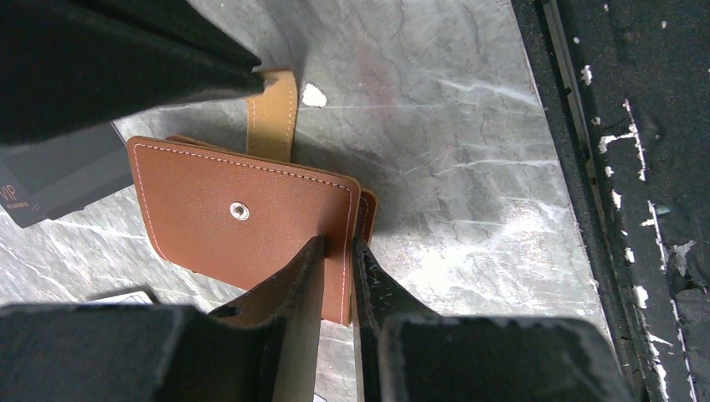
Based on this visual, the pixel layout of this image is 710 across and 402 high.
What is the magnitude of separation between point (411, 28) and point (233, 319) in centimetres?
10.1

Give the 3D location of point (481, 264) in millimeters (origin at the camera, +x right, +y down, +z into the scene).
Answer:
(52, 25, 146)

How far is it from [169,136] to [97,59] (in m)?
0.115

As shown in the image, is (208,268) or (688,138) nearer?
(688,138)

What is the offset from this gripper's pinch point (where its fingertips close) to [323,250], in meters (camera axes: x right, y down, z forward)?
(-0.005, 0.001, -0.013)

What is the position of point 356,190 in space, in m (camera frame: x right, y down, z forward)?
(0.001, -0.005, 0.134)

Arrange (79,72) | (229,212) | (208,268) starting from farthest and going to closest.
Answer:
1. (208,268)
2. (229,212)
3. (79,72)

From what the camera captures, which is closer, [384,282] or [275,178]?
[384,282]

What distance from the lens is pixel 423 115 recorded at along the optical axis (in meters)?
0.127

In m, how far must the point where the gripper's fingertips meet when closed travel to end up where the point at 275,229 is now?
0.028

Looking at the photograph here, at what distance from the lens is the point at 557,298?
14.1cm

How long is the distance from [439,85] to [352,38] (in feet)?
0.111

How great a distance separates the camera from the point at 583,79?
0.348 feet

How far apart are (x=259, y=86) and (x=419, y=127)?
0.185 feet

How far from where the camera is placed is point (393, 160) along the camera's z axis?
13.9 centimetres

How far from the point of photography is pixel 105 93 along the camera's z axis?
0.064 metres

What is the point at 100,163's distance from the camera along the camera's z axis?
19.3 centimetres

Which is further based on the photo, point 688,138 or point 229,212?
point 229,212

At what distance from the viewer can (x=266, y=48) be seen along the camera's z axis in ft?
0.446

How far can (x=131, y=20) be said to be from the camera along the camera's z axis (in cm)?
7.2

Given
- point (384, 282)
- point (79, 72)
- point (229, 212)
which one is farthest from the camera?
point (229, 212)

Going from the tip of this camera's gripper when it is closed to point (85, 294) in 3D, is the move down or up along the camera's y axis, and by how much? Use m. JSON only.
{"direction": "down", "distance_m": 0.053}

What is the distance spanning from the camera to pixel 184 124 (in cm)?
16.6

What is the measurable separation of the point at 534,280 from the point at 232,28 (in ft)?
0.499

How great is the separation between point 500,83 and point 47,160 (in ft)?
0.787

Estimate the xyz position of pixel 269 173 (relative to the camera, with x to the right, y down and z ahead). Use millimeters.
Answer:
(-33, -12, 142)

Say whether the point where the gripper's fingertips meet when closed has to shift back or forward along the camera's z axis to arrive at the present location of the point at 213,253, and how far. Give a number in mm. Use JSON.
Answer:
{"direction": "forward", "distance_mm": 22}
